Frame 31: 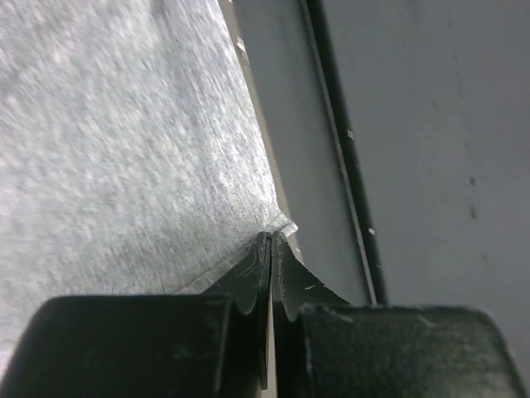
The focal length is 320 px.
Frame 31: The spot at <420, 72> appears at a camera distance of 6 inches.
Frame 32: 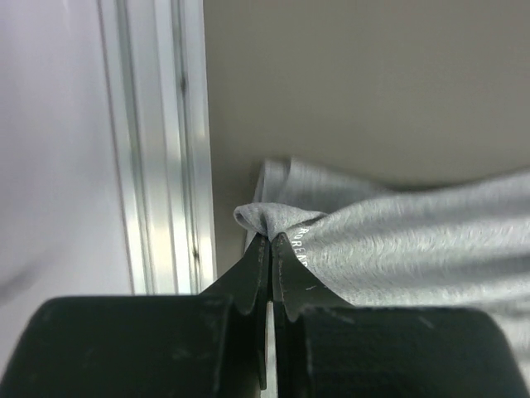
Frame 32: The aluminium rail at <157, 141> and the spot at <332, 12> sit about 6 inches from each other.
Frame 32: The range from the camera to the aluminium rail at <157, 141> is 9 inches.
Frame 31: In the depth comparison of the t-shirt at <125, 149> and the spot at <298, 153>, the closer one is the t-shirt at <125, 149>.
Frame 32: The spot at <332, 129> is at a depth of 8 inches.
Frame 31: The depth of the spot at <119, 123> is 5 inches.
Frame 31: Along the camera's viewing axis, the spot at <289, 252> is 5 inches out.
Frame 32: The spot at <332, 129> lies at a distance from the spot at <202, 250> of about 5 inches.
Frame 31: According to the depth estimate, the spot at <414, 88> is 6 inches from the camera.
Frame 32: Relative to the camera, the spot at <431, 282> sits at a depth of 9 inches.
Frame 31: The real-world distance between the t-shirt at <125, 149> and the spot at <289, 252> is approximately 3 inches.
